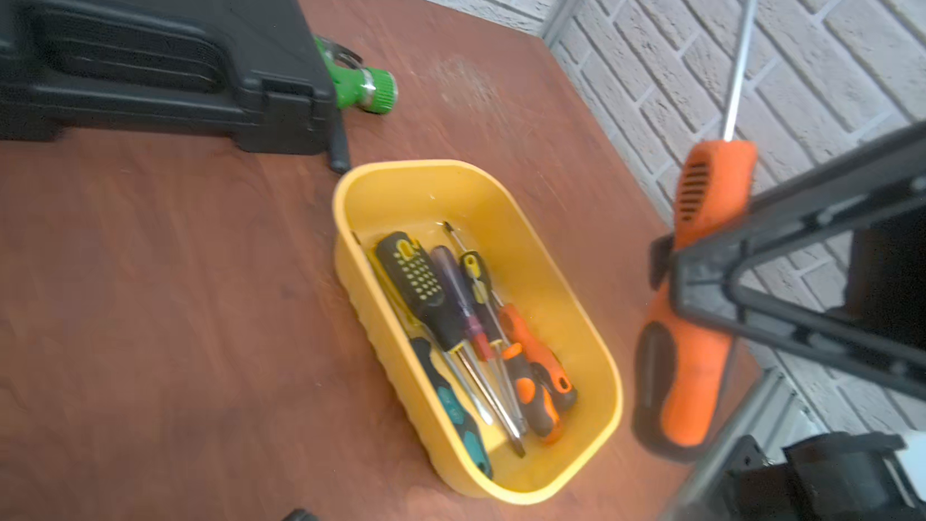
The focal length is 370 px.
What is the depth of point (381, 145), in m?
0.373
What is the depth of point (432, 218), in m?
0.348
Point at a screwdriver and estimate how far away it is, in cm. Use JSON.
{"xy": [406, 264], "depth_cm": 26.4}
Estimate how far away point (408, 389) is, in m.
0.238
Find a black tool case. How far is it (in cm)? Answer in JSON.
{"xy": [161, 46], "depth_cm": 23.7}
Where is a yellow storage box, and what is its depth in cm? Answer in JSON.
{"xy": [391, 196], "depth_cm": 30.3}
